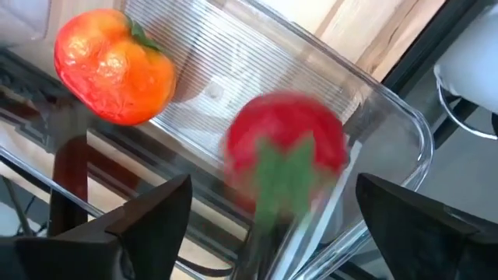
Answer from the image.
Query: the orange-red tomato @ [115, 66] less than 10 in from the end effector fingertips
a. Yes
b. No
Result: a
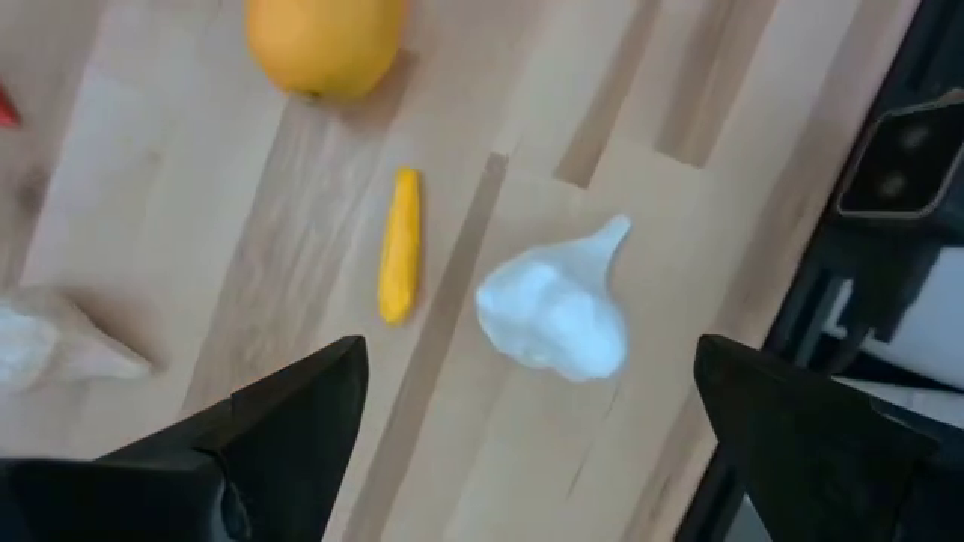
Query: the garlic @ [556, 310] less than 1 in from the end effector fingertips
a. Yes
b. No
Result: b
